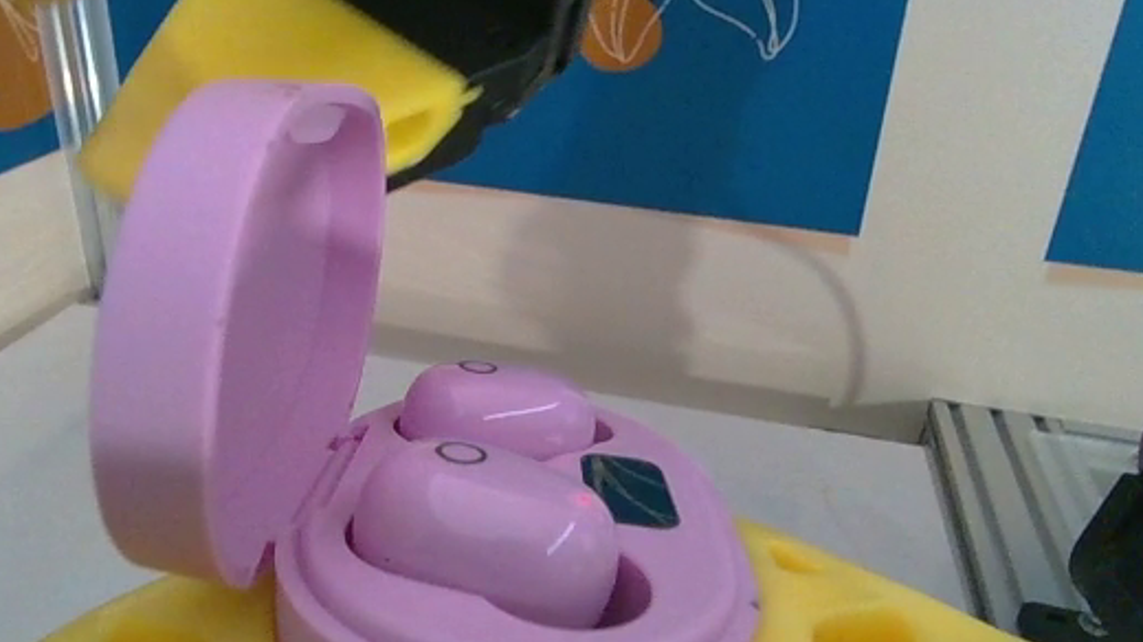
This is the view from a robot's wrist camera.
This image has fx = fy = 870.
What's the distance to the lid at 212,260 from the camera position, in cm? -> 5.2 centimetres
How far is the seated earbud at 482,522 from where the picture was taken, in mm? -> 61 millimetres
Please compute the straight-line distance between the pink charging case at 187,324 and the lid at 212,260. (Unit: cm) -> 0.4 centimetres
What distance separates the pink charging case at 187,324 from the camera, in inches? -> 2.0 inches
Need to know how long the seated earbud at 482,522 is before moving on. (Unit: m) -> 0.020 metres
